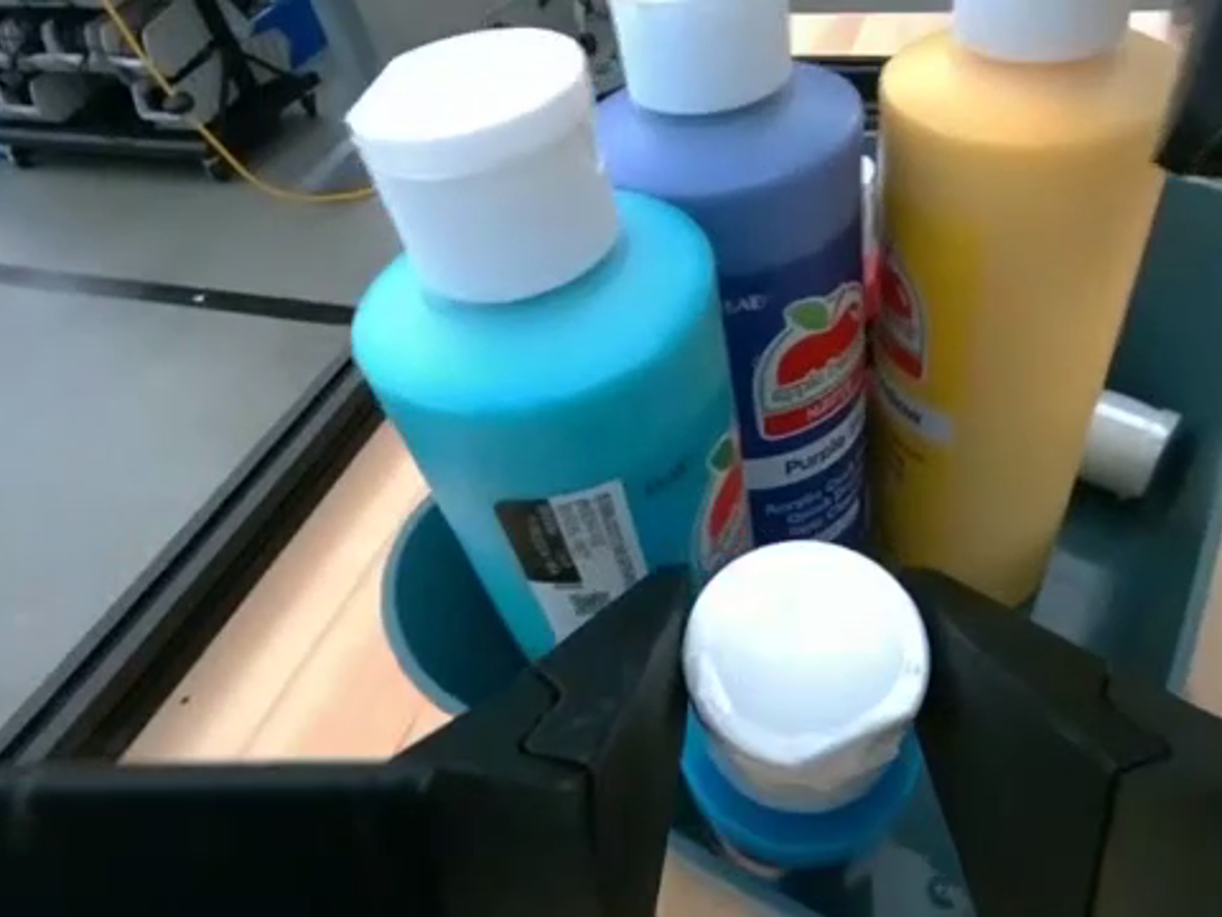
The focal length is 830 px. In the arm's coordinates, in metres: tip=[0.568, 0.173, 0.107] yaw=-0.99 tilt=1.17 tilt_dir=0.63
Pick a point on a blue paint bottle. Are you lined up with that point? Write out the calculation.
Blue paint bottle: at (540, 327)
Where the gripper would land if lowered straight down: (800, 609)
Error right in the picture ≈ -0.028 m
Error up in the picture ≈ 0.016 m
Picture right, in the arm's axes = (cos(yaw), sin(yaw)) = (cos(-0.99), sin(-0.99)) = (0.549, -0.836)
Picture up, in the arm's axes = (-sin(yaw), cos(yaw)) = (0.836, 0.549)
Move = error right · picture right + error up · picture up = -0.028 · (0.549, -0.836) + 0.016 · (0.836, 0.549) = (-0.002, 0.032) m
New position = tip + move = (0.568, 0.173) + (-0.002, 0.032) = (0.566, 0.205) m
Distance to move = √((-0.002)² + 0.032²) = 0.032 m
Lined up (within 0.02 m)? 0.032 ≥ 0.02, so no
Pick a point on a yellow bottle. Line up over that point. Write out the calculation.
Yellow bottle: at (1027, 98)
Where the gripper would land if lowered straight down: (800, 609)
Error right in the picture ≈ 0.042 m
Error up in the picture ≈ 0.066 m
Picture right, in the arm's axes = (cos(yaw), sin(yaw)) = (cos(-0.99), sin(-0.99)) = (0.549, -0.836)
Picture up, in the arm's axes = (-sin(yaw), cos(yaw)) = (0.836, 0.549)
Move = error right · picture right + error up · picture up = 0.042 · (0.549, -0.836) + 0.066 · (0.836, 0.549) = (0.078, 0.001) m
New position = tip + move = (0.568, 0.173) + (0.078, 0.001) = (0.646, 0.174) m
Distance to move = √(0.078² + 0.001²) = 0.078 m
Lined up to begin with (within 0.02 m)? 0.078 ≥ 0.02, so no
